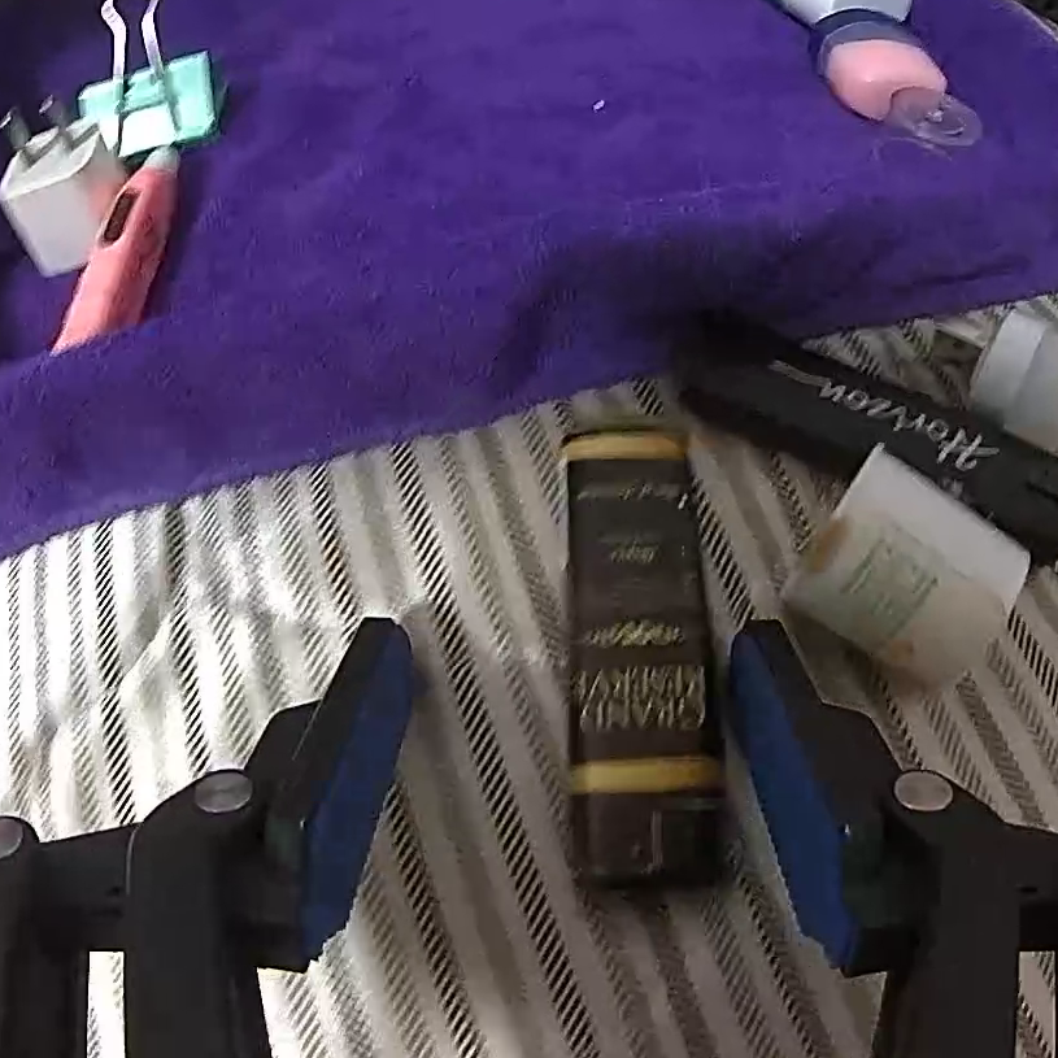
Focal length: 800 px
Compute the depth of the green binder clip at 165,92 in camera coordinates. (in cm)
The green binder clip at 165,92 sits about 19.2 centimeters away.
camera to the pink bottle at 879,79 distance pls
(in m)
Estimated at 0.193 meters.
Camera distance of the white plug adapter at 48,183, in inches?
Looks like 6.0 inches.
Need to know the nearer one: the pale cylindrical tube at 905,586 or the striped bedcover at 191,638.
The nearer one is the pale cylindrical tube.
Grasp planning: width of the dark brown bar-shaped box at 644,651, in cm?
Best guess: 2.2 centimeters.
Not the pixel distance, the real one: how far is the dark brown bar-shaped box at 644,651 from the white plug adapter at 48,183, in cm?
Roughly 16.6 centimeters.
